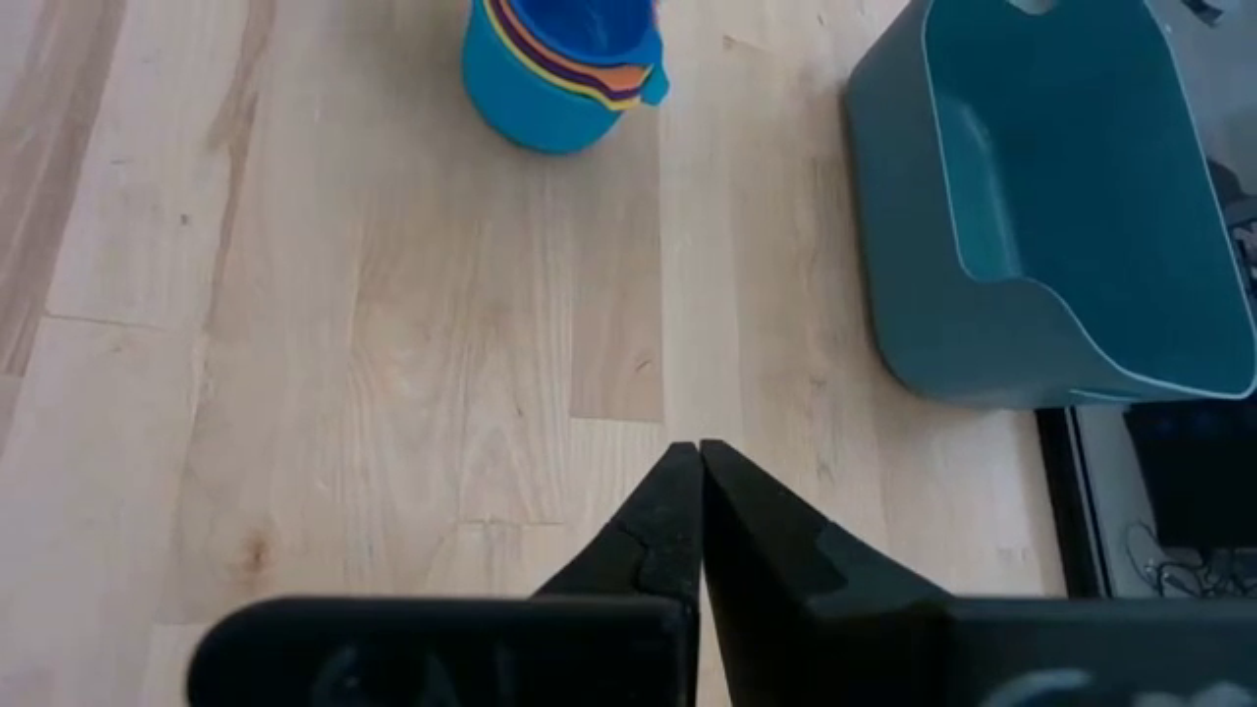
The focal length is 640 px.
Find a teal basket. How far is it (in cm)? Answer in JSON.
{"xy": [1063, 217], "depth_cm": 44.1}
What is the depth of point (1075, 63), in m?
0.431
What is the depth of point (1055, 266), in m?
0.442
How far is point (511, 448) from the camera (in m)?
0.267
